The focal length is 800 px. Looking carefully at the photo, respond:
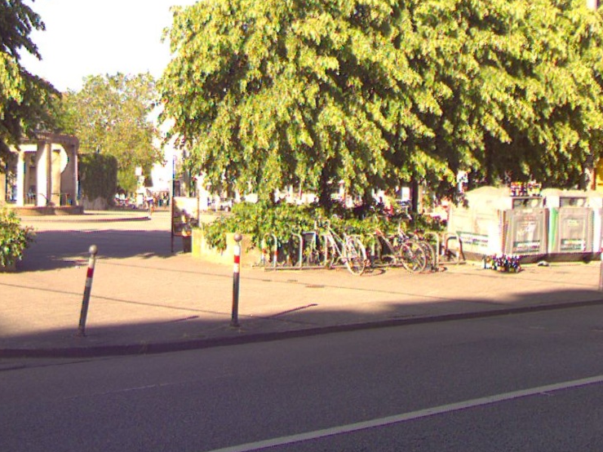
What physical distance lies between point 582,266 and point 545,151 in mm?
3578

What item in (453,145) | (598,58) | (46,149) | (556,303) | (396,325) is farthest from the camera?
(46,149)

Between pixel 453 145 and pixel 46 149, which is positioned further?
pixel 46 149

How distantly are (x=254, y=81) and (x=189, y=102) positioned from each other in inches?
56.2

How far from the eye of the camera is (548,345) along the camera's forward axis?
8985 millimetres

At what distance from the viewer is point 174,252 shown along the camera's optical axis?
1737 centimetres

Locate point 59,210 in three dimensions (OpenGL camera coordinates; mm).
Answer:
(-9687, 540, -31319)

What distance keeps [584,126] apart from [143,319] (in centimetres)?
1513

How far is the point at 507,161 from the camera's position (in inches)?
861

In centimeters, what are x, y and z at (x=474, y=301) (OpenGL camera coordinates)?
(238, -102, -1238)

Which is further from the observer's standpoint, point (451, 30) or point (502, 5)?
point (502, 5)

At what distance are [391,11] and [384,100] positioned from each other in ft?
6.42

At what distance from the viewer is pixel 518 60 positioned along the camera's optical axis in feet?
65.5

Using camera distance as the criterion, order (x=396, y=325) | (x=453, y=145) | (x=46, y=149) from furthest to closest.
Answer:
1. (x=46, y=149)
2. (x=453, y=145)
3. (x=396, y=325)

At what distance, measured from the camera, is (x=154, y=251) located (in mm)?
17288

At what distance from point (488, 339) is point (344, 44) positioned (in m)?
8.33

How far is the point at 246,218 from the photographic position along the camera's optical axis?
1614cm

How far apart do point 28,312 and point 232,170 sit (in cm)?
883

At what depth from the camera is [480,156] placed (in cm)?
2132

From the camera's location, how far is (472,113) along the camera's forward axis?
61.8 feet

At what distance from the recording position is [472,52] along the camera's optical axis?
19100 mm

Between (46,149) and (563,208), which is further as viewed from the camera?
(46,149)

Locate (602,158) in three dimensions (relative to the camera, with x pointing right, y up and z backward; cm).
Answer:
(736, 168, -2230)
